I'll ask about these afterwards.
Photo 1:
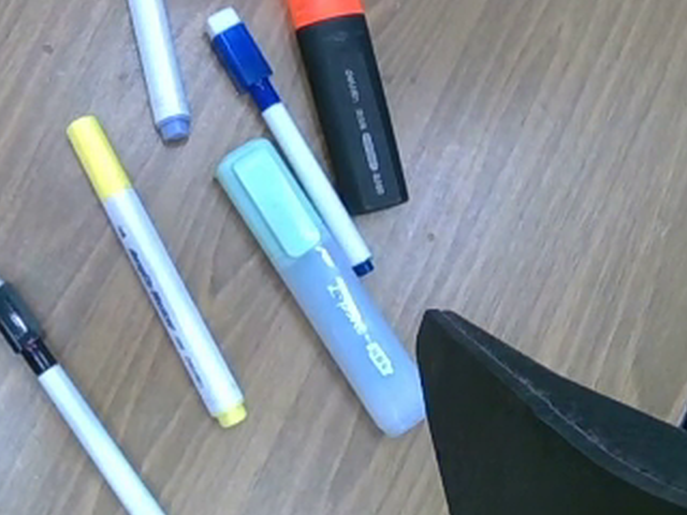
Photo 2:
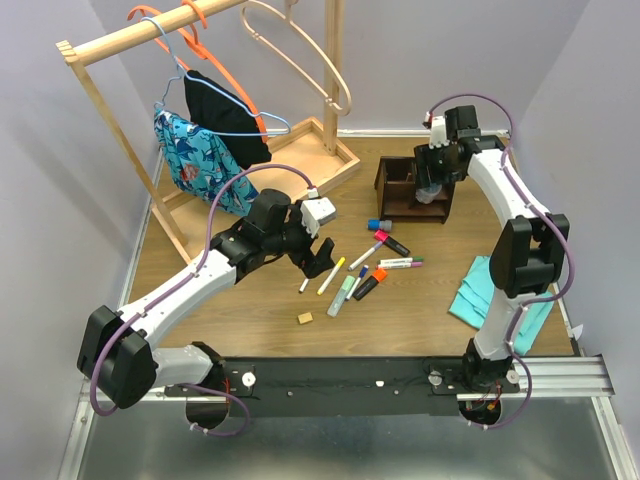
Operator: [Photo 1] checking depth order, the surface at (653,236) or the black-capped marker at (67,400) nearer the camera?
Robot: the black-capped marker at (67,400)
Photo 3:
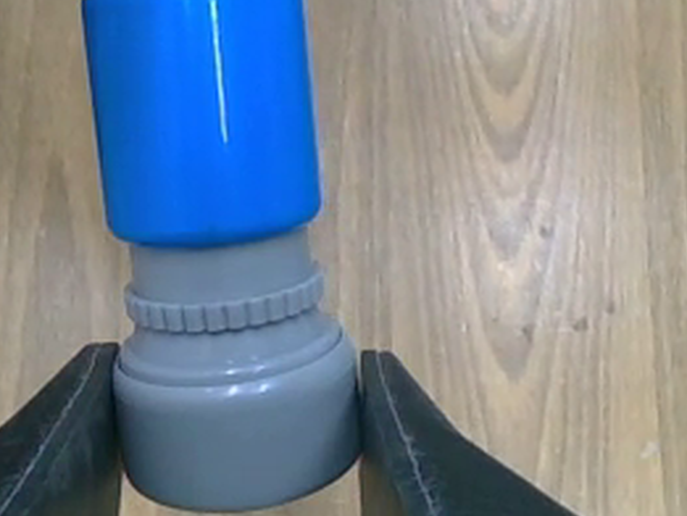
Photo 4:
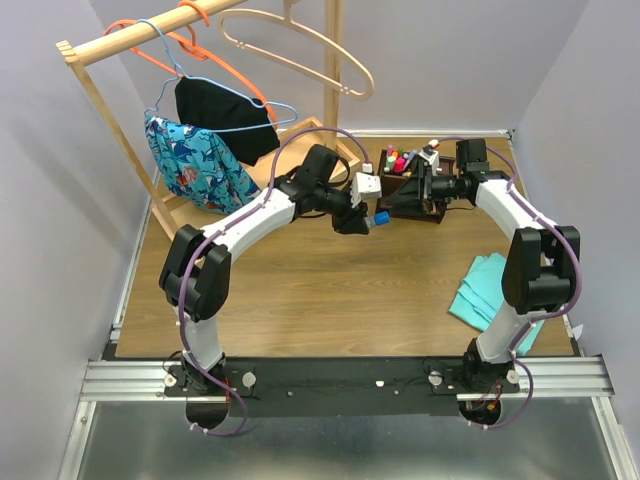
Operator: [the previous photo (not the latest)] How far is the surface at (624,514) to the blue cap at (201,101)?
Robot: 233 mm
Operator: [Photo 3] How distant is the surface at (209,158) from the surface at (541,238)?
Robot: 214 mm
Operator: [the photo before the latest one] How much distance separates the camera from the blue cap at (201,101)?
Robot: 114 mm
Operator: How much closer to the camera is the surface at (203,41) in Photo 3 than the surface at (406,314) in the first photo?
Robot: 213 mm
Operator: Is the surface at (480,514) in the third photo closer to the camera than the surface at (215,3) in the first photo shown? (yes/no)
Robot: yes
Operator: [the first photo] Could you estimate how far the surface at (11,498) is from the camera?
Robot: 283 mm
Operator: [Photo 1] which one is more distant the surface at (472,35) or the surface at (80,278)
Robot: the surface at (472,35)
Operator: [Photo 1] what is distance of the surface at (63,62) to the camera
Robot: 300 mm
